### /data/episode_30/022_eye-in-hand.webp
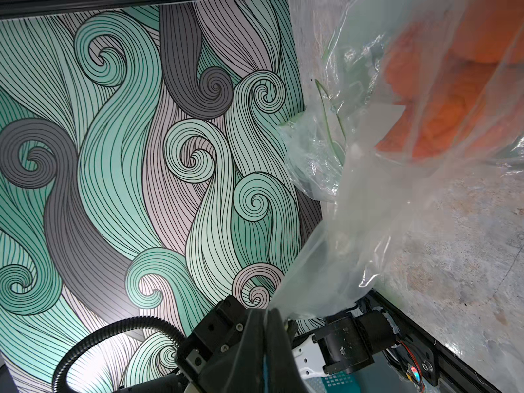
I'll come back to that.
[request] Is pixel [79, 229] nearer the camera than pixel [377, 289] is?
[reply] Nope
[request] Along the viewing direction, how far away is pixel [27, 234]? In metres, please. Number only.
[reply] 0.542
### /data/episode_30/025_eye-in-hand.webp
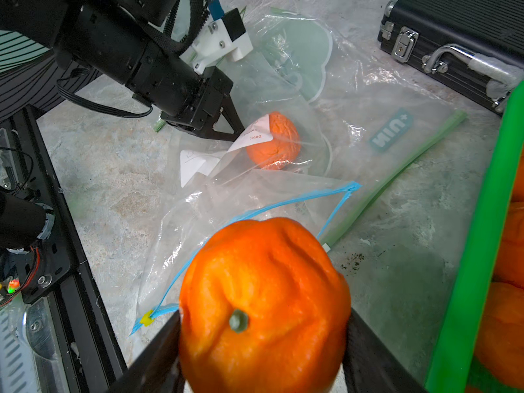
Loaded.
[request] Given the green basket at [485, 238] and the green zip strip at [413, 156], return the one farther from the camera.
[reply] green zip strip
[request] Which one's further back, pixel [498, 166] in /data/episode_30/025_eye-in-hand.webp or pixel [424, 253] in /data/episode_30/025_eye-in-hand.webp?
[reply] pixel [424, 253] in /data/episode_30/025_eye-in-hand.webp
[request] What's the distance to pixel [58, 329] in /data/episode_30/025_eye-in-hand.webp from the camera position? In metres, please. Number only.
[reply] 0.271
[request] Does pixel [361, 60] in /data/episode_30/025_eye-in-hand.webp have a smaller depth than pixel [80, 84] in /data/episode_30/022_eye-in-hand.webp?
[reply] Yep
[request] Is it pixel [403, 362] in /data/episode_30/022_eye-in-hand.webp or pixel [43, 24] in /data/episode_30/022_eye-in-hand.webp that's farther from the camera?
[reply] pixel [43, 24] in /data/episode_30/022_eye-in-hand.webp
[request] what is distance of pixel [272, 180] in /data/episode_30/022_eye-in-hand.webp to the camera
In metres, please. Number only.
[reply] 0.689
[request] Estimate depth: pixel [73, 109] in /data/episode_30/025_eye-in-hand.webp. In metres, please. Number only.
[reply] 0.432
